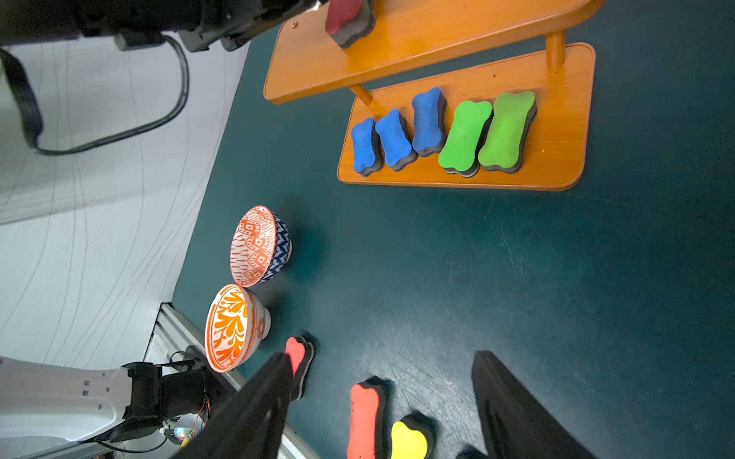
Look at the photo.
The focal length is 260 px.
Question: Tell me the along-axis distance from the gripper's tips to the blue eraser at (402, 155).
Answer: Still 25.2 centimeters.

Question: In the tool frame, what's the up-or-down component of the offset to the blue eraser at (402, 155) from the tool axis?
Answer: Around 1.9 centimeters up, I think.

Question: What's the remaining forward stroke to the green eraser at (501, 152)?
Answer: Approximately 18.9 centimeters.

Question: Side of the green eraser at (501, 152) with respect to the end effector: left or right?
Answer: For the green eraser at (501, 152), it's right.

Question: Sideways, where's the blue eraser at (402, 155) compared to the fingertips?
Answer: Close to 2.9 centimeters to the right.

